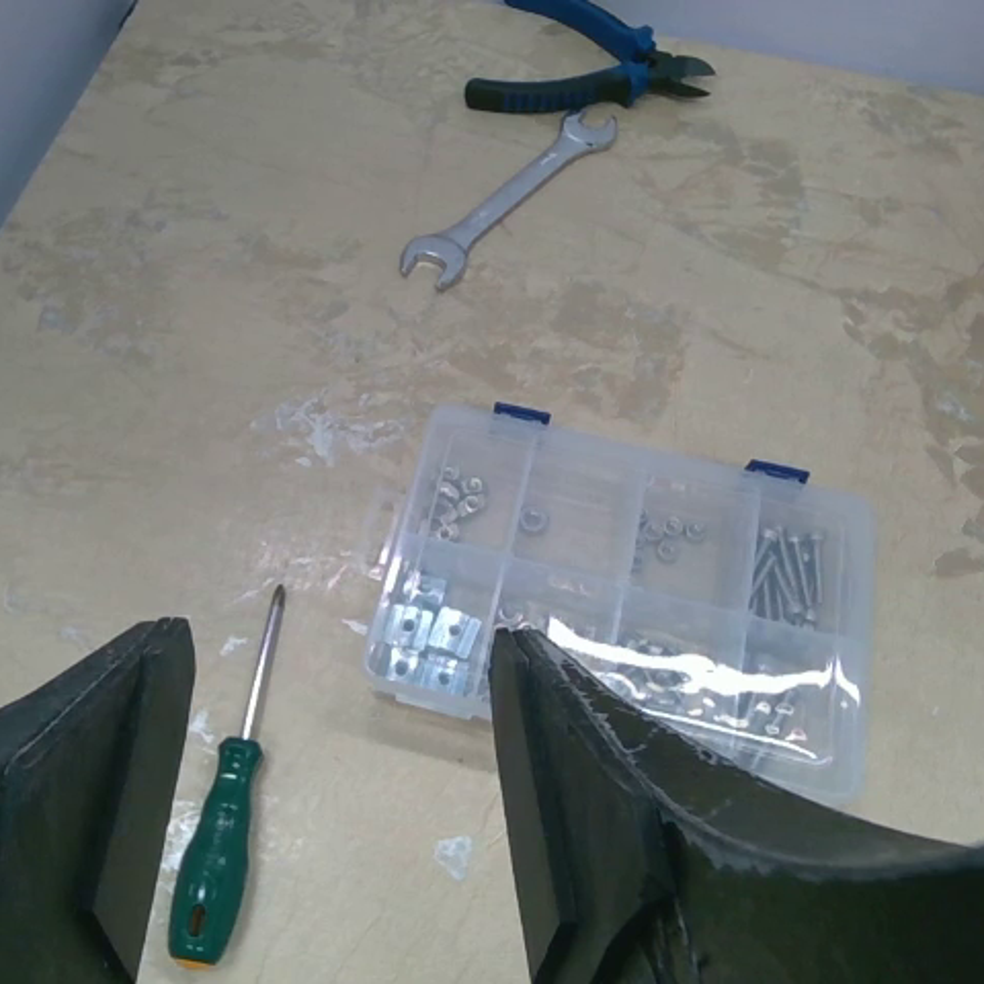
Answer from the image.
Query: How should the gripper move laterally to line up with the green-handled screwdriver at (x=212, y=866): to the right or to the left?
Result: left
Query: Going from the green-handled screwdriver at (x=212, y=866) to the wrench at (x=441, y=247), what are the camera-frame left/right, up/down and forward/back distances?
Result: 99 millimetres right, 285 millimetres up and 151 millimetres forward
